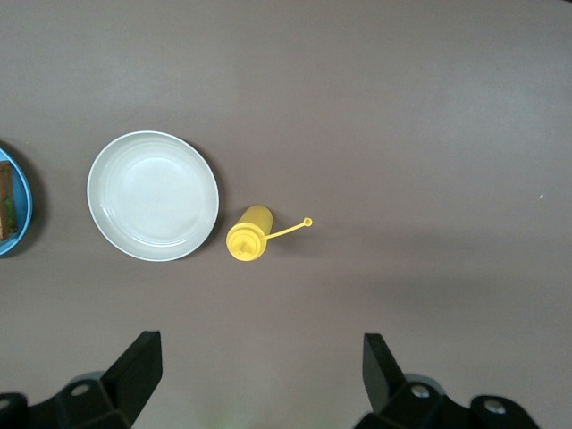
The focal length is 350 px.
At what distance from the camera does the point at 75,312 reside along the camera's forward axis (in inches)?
22.93

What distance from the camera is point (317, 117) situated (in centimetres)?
51.5

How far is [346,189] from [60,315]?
0.525 m

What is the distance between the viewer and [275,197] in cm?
53.9

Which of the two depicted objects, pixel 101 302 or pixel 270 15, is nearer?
pixel 270 15

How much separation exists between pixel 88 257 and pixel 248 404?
0.376 m

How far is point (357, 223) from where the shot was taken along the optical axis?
546mm

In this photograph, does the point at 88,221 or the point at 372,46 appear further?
the point at 88,221

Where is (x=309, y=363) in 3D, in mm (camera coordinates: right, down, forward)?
(37, 256, 599)

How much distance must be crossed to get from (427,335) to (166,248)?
0.457m

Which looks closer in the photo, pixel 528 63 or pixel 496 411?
pixel 496 411

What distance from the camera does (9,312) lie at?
1.914ft

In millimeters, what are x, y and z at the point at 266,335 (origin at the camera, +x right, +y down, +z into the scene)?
(-37, 204, 588)

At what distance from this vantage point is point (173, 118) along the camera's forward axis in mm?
517

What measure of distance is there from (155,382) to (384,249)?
462mm

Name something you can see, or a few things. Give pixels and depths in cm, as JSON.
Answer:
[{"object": "blue plate", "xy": [21, 215], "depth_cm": 53.9}]

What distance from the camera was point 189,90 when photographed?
50.8 centimetres

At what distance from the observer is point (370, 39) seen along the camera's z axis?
1.615 ft
